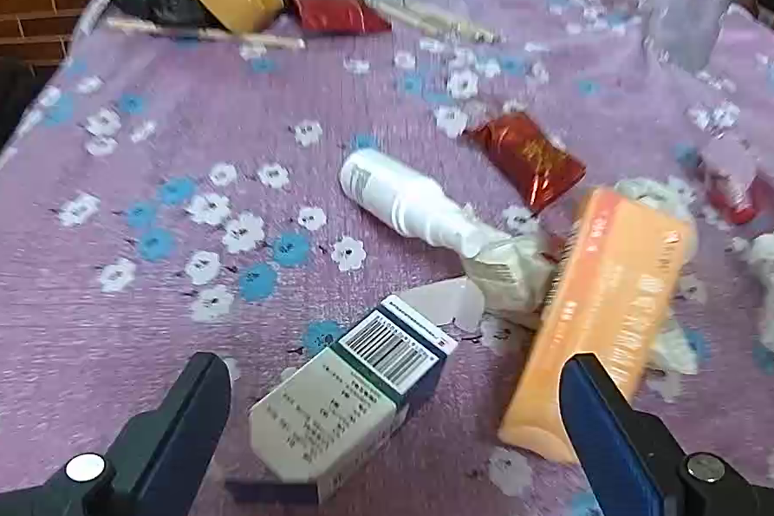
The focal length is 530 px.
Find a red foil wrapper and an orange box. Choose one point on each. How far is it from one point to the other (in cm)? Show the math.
Red foil wrapper: at (531, 160), depth: about 30.5 cm
Orange box: at (601, 321), depth: about 18.7 cm
Difference across the image: about 7.4 cm
Depth difference = 30.5 - 18.7 = 11.8 cm
Total distance = sqrt(difference across the image^2 + depth difference^2) = sqrt(7.4^2 + 11.8^2) = 13.9 cm
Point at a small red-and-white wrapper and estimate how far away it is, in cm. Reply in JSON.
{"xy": [735, 178], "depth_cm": 31.5}
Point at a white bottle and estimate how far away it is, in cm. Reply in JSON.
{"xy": [406, 204], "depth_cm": 24.4}
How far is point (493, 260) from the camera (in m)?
0.218
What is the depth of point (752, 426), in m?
0.209
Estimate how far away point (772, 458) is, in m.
0.195
